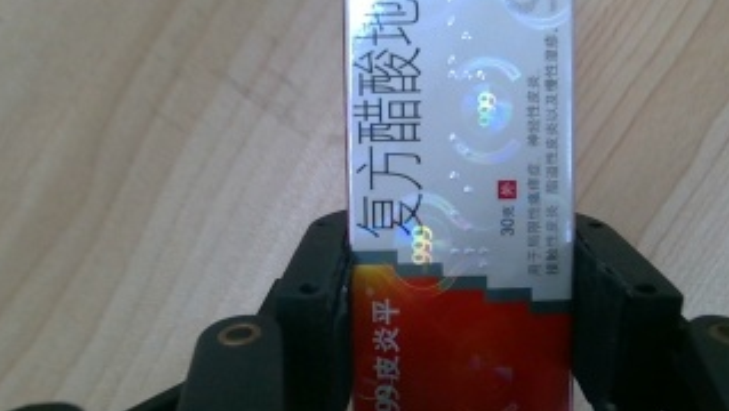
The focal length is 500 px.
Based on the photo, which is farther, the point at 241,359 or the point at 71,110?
the point at 71,110

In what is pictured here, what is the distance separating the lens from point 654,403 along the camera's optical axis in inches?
2.79

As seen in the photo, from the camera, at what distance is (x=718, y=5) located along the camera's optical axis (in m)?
0.121

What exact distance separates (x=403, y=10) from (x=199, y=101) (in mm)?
73

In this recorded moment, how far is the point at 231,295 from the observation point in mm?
138

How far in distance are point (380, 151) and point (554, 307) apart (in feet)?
0.139

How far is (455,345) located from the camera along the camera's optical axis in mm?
89

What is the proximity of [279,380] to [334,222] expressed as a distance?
0.044 m

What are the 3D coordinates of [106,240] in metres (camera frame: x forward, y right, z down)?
(0.144, -0.072, 0.010)

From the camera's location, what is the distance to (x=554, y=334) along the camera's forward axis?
0.087m

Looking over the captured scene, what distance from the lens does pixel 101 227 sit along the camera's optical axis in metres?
0.144

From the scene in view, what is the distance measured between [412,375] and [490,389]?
0.047ft

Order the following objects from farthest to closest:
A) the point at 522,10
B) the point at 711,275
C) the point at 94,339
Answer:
1. the point at 94,339
2. the point at 711,275
3. the point at 522,10

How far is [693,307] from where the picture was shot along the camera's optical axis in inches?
4.75

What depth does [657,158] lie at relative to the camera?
0.123 m

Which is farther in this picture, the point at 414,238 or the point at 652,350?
the point at 414,238

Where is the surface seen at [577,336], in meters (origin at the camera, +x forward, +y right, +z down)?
(0.085, 0.038, 0.023)

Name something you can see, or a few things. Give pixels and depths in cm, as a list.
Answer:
- medicine box (460, 192): 8.9 cm
